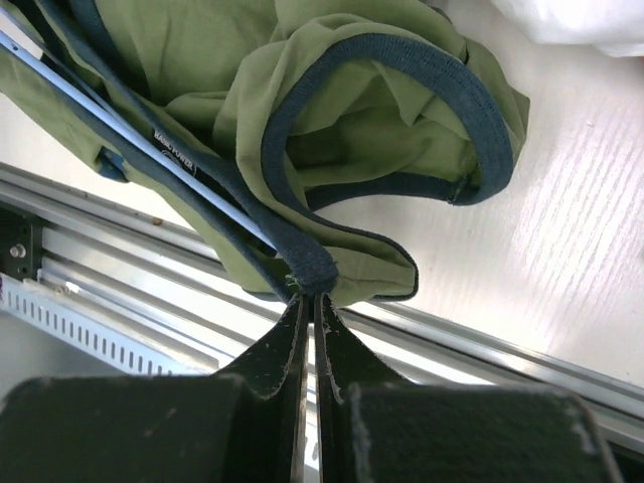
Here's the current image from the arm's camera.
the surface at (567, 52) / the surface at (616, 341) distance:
162 millimetres
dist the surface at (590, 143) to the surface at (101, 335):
411 millimetres
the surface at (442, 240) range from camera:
245 millimetres
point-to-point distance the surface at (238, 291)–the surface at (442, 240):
157 millimetres
